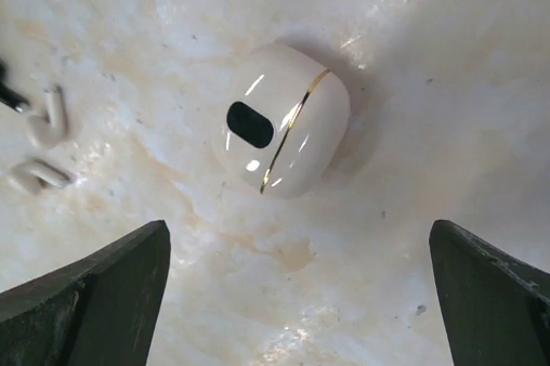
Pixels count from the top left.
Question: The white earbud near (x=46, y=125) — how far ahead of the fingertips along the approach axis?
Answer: 8.2 centimeters

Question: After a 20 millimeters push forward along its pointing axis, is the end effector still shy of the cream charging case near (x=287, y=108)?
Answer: Yes

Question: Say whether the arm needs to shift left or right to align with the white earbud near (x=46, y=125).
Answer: Left

